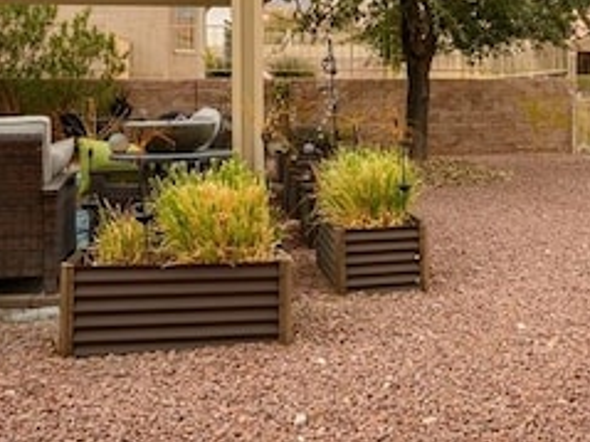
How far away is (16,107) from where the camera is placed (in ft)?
55.1

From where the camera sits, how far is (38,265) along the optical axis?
584 cm

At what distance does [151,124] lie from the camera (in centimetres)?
860

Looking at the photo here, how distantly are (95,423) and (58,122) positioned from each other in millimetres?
12364

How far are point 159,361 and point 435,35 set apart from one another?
30.5 feet

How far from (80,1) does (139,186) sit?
7.73 m

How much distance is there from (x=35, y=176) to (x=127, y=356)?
5.21ft

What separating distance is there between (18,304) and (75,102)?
1125 cm

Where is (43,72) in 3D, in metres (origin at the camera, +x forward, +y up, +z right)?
(17.01, 2.57, -4.22)

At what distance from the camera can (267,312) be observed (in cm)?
478

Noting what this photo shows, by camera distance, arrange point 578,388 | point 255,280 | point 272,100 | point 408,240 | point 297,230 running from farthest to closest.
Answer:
point 272,100, point 297,230, point 408,240, point 255,280, point 578,388

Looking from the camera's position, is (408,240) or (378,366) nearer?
(378,366)

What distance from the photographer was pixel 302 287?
6.13 metres

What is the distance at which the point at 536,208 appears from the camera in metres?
9.57

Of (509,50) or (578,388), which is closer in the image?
(578,388)

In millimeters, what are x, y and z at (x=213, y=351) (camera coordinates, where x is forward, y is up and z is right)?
(4657, -593, -357)

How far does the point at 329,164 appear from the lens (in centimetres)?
677

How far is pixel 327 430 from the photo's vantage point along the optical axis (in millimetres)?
3580

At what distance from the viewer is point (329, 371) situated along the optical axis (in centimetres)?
431

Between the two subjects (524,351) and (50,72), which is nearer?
(524,351)

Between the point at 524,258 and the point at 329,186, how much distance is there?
170 cm

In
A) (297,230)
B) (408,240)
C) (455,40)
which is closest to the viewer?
(408,240)

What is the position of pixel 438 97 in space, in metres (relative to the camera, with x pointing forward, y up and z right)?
(16.73, 2.18, 2.54)
